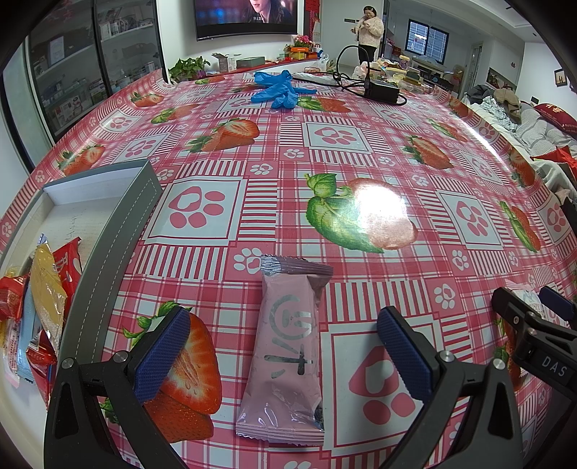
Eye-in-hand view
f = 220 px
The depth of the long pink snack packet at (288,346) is 8.8 centimetres.
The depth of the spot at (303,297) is 10.2 centimetres.
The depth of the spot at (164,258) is 12.9 centimetres.
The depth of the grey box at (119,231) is 11.3 centimetres.
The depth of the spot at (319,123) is 24.0 centimetres.
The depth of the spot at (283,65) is 201.2 centimetres.
